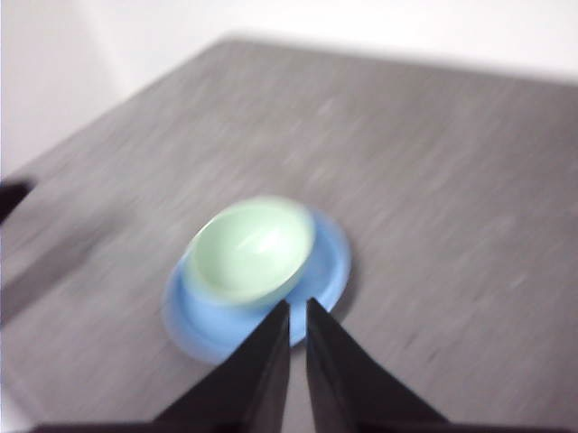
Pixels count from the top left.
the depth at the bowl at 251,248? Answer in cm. About 49.6 cm.
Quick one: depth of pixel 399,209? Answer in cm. It's 51.8 cm away.
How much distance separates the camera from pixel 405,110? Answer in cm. It's 67.0 cm away.
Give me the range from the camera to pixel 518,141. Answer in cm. 57.0 cm, roughly.
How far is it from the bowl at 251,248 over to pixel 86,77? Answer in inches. roughly 45.8 in
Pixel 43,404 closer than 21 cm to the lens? no
